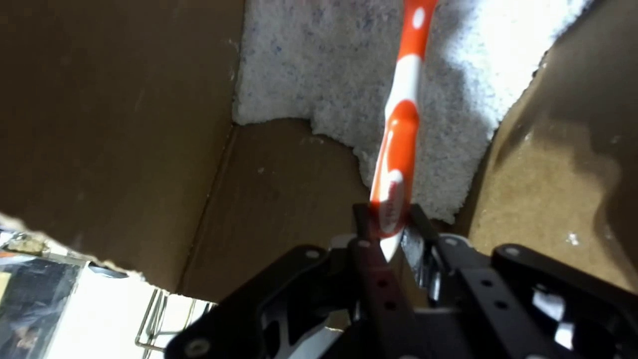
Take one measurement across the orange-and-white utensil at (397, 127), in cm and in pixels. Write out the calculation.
True span ≈ 1.3 cm
Opposite edges: (385, 126), (417, 131)
Span in pixels = √((417 − 385)² + (131 − 126)²) = 32 px
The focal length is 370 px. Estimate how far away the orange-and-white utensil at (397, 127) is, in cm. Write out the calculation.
Distance = focal length × true span ÷ span in pixels = 370 × 1.3 ÷ 32 = 15.0 cm
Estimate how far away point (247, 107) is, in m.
0.229
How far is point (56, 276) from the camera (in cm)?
183.9
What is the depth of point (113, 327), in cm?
182.1
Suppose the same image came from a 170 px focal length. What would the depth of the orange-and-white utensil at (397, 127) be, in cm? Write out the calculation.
Distance = focal length × true span ÷ span in pixels = 170 × 1.3 ÷ 32 = 6.9 cm
